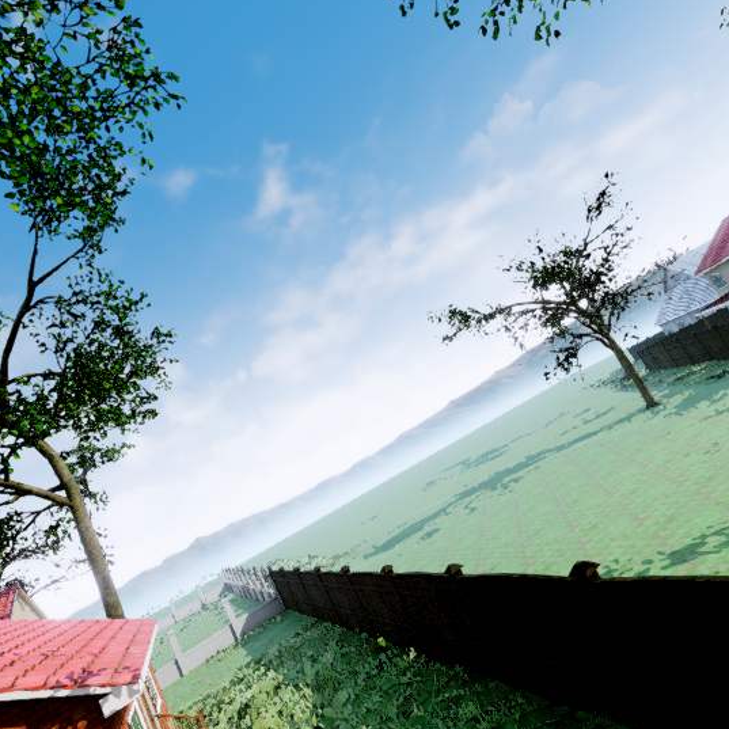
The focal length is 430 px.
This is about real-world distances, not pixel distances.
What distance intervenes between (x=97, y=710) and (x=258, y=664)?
11.8 metres

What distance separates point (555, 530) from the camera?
15904 millimetres

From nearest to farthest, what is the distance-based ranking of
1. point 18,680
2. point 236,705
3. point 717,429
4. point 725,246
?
point 18,680, point 236,705, point 717,429, point 725,246

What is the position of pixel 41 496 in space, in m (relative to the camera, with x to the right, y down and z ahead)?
(-20.35, 8.31, 25.71)

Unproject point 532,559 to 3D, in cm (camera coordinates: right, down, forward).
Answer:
(547, 645, 1429)

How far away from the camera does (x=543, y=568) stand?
43.6 feet

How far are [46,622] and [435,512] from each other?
2338 centimetres

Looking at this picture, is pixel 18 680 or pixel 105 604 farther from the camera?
pixel 105 604

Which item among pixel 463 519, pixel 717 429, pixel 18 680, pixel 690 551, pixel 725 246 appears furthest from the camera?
pixel 725 246

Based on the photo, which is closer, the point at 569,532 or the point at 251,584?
the point at 569,532

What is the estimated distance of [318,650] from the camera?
15.7 meters

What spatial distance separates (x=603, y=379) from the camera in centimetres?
6457

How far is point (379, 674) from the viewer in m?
11.8

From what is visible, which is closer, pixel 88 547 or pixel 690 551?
pixel 690 551

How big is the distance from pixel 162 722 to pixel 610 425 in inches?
1178

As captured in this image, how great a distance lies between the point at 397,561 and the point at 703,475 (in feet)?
46.9

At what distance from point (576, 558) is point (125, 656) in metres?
12.2

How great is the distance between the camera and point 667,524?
40.0 ft

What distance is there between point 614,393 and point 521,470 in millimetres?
21789

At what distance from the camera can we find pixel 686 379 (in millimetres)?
31965

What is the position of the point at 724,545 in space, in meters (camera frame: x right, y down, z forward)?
(7.95, 4.05, 9.97)

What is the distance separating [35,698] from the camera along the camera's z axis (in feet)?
23.0

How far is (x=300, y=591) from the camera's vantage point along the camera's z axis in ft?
67.5
